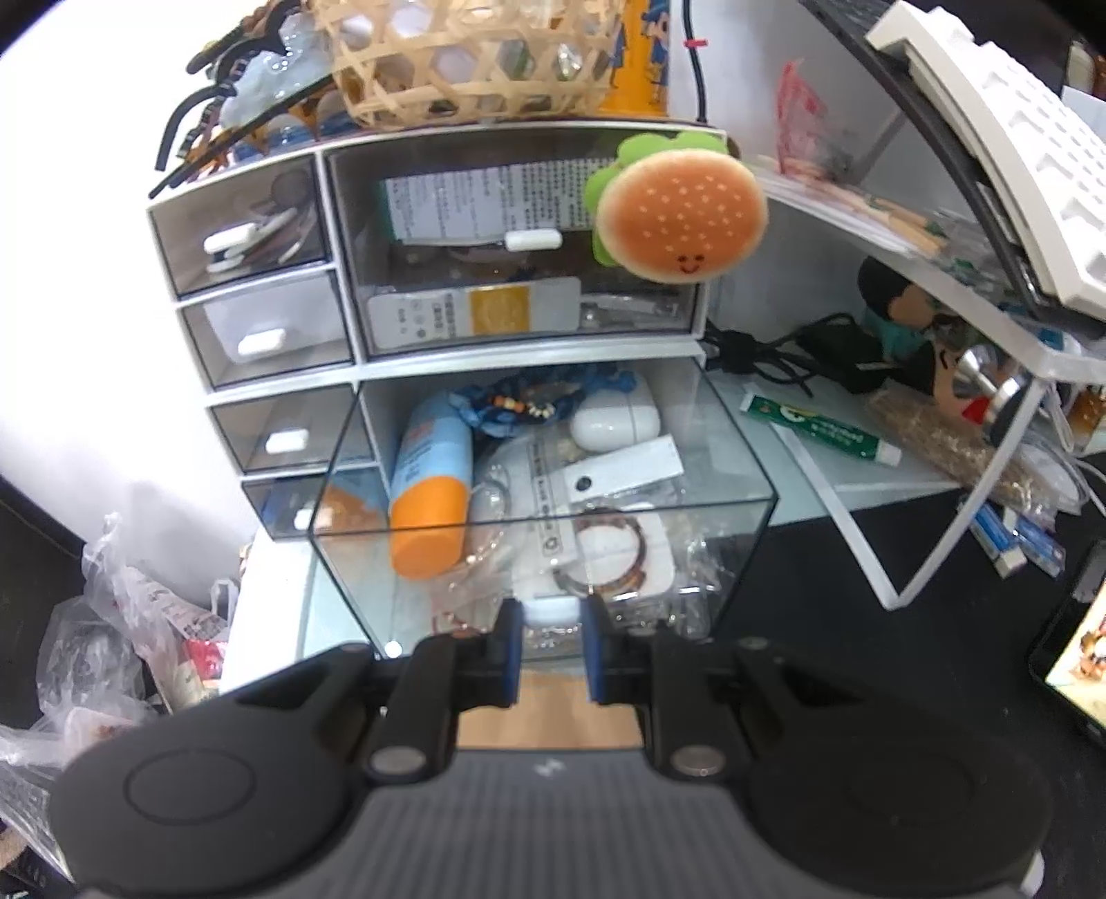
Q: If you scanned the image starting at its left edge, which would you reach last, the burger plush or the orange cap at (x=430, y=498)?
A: the burger plush
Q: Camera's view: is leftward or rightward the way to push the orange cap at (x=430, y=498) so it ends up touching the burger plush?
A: rightward
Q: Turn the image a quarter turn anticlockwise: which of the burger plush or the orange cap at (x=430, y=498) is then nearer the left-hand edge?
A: the burger plush
